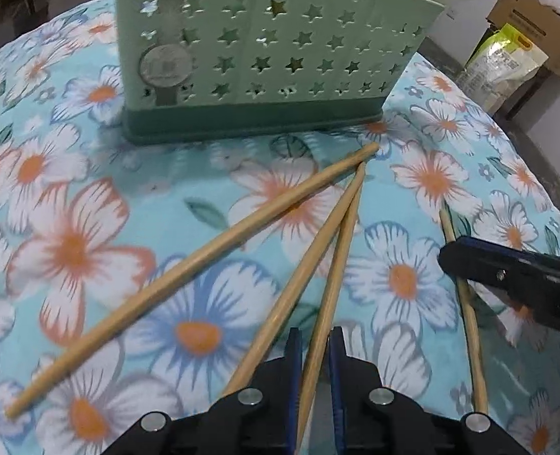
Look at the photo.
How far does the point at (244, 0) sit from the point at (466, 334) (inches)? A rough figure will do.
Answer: Roughly 7in.
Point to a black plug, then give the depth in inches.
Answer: I can't answer that: there isn't a black plug in the photo.
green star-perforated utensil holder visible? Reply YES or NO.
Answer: YES.
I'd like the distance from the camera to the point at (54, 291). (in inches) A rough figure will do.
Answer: Roughly 4in.
